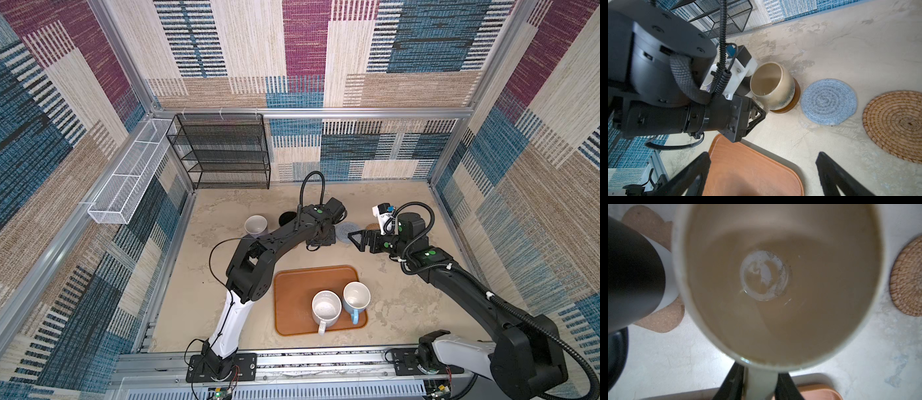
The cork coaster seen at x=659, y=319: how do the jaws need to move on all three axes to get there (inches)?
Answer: left by 4.6; up by 0.3; forward by 1.8
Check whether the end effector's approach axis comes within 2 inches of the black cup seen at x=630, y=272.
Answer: no
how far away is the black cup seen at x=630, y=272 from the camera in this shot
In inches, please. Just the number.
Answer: 2.6
